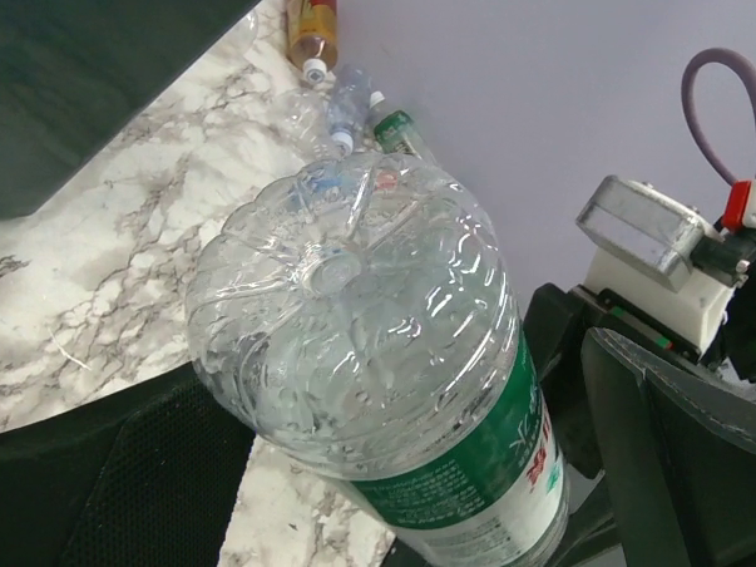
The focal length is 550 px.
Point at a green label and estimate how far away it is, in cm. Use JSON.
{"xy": [426, 498], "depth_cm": 11.4}
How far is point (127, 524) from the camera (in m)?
0.08
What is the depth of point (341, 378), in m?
0.09
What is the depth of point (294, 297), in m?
0.10
